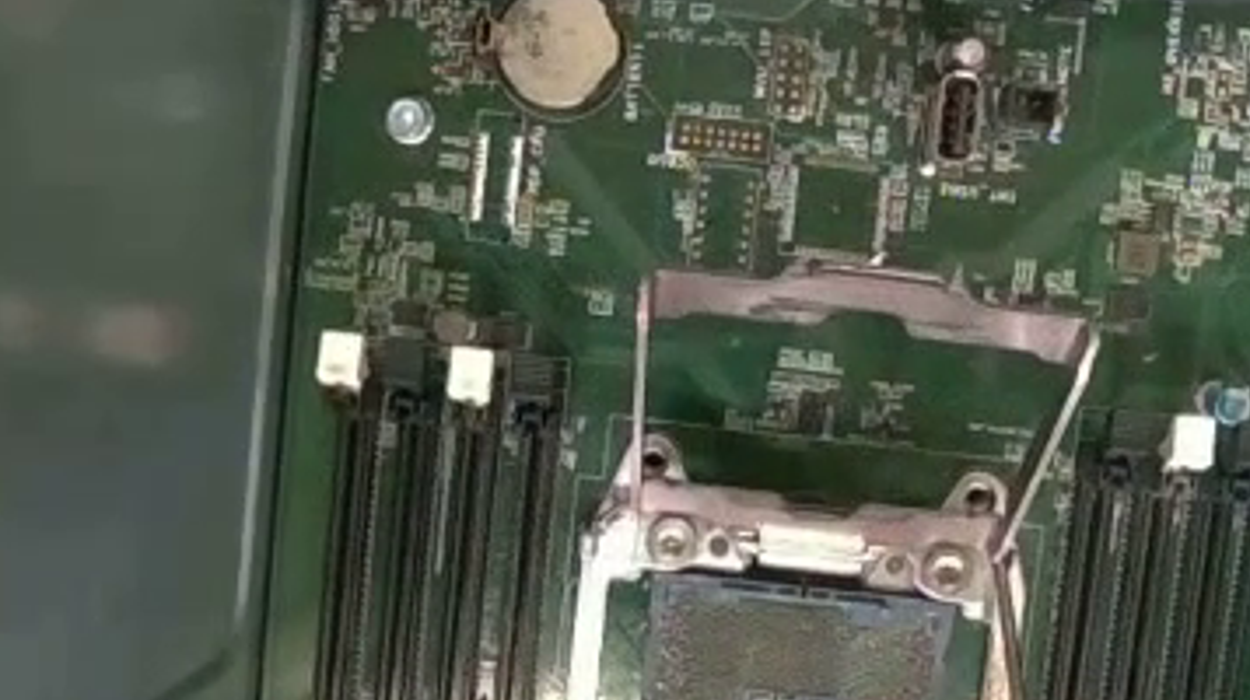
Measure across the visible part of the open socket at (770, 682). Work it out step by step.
Physical size ≈ 5.1 cm
Opposite edges: (644, 671), (944, 698)
Size in the image = √((944 - 644)² + (698 - 671)²) = 301 px
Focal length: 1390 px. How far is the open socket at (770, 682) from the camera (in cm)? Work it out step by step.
Depth = focal length · physical size / size in the image = 1390 · 5.1 / 301 = 23.6 cm
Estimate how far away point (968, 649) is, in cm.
23.9
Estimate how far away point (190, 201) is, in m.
0.19
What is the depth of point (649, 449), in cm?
23.8
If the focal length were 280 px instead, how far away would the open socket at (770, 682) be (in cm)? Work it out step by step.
Depth = focal length · physical size / size in the image = 280 · 5.1 / 301 = 4.7 cm
